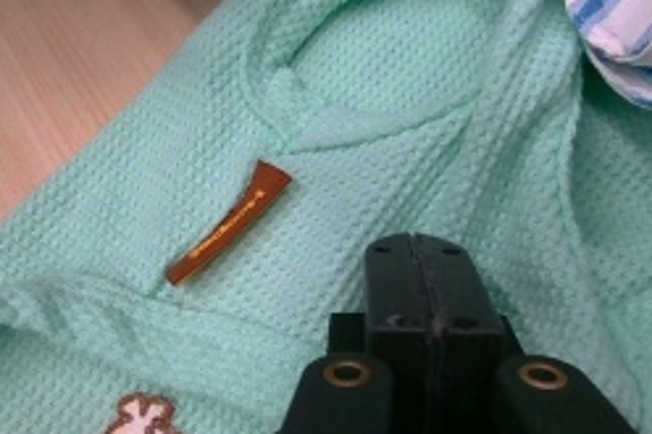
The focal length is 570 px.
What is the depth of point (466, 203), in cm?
10.0
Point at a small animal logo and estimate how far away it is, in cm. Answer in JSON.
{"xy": [140, 432], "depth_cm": 10.9}
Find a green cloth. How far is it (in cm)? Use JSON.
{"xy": [385, 72], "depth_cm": 14.1}
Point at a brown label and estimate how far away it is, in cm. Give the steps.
Location: (272, 180)
Endpoints: (176, 286), (278, 169)
Size in the image = √((278 - 176)² + (286 - 169)²) = 155 px
Physical size ≈ 3.2 cm
Distance = focal length · physical size / size in the image = 570 · 3.2 / 155 = 11.8 cm
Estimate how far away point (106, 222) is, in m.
0.130
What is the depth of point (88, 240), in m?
0.129
